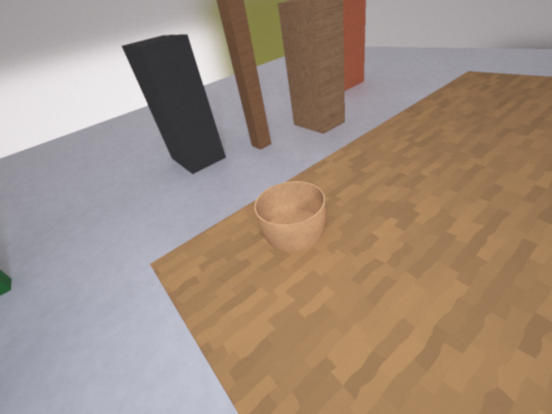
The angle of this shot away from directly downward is 52°.
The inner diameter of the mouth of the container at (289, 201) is 5 in.
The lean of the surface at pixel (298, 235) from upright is 3°.
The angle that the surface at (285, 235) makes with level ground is 88°.
